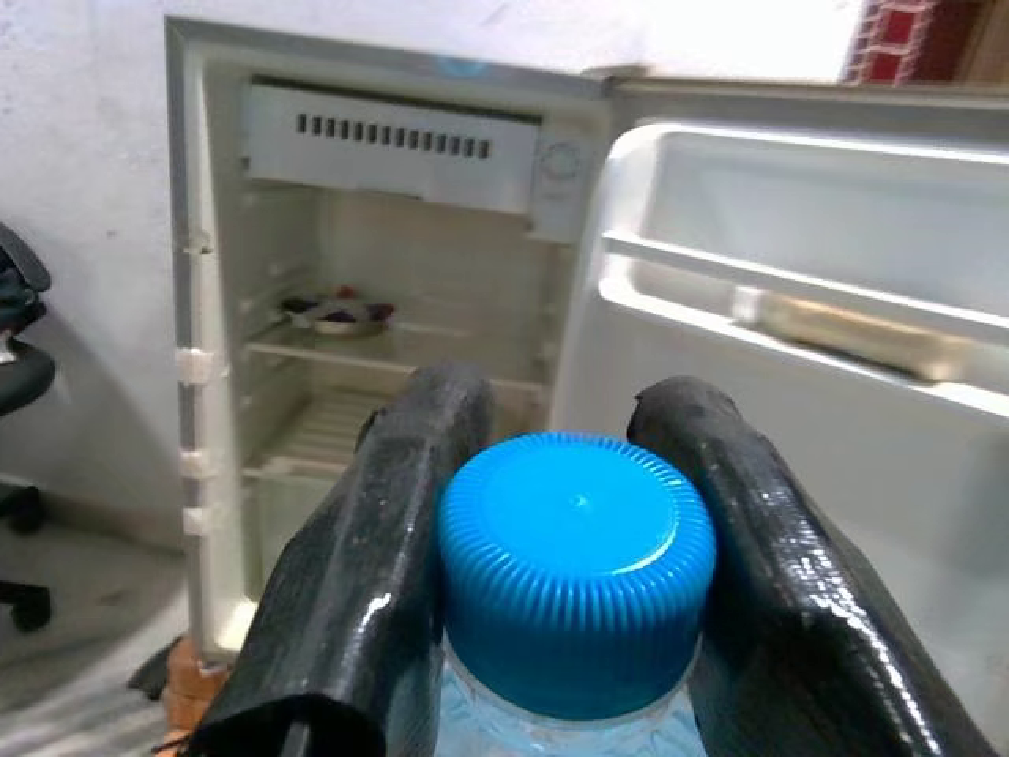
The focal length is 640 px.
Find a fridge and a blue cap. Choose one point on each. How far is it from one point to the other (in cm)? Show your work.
Fridge: at (590, 237), depth ≈ 51.5 cm
Blue cap: at (576, 536), depth ≈ 6.4 cm
Offset across the image ≈ 14.0 cm
Depth offset = 51.5 − 6.4 = 45.1 cm
Total distance = √(offset across the image² + depth offset²) = √(14.0² + 45.1²) = 47.2 cm
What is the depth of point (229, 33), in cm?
61.3
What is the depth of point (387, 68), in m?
0.612
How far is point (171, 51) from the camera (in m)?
0.599
